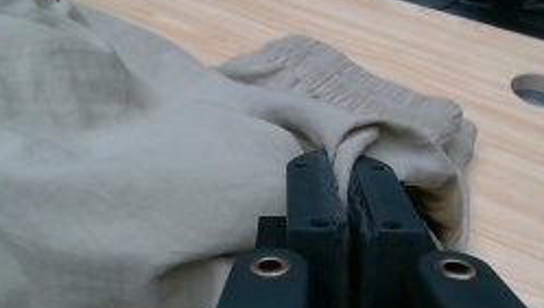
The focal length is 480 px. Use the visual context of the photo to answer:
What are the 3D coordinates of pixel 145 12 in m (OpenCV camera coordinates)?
(-0.134, -0.150, 0.518)

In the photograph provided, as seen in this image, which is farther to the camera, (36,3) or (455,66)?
(455,66)

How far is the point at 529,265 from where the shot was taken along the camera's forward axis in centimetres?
26.8

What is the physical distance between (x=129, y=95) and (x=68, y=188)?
0.189ft

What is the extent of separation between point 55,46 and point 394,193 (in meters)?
0.14

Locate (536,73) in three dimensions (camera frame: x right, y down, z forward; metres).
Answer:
(0.235, -0.072, 0.411)

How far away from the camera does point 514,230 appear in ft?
0.94

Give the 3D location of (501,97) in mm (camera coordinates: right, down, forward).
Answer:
(191, -47, 386)

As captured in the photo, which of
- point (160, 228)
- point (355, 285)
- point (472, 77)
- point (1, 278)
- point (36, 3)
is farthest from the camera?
point (472, 77)

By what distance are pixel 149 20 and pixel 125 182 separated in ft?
1.38

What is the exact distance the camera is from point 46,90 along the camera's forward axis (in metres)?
0.16

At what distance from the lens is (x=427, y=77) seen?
411 mm

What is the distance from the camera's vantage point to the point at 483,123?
0.36 m

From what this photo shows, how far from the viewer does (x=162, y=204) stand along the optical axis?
11.0 cm

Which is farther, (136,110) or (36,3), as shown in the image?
(36,3)

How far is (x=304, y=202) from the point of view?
8.5 cm

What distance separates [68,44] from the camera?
0.18 meters

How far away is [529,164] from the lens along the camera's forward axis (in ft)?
1.07

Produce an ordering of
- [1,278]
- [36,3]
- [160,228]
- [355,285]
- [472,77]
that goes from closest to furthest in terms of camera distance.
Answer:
1. [355,285]
2. [160,228]
3. [1,278]
4. [36,3]
5. [472,77]

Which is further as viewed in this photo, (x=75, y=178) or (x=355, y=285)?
(x=75, y=178)

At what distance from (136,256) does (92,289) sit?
0.02 meters

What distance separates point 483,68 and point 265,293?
1.351 ft

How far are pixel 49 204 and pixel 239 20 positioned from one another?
409 mm
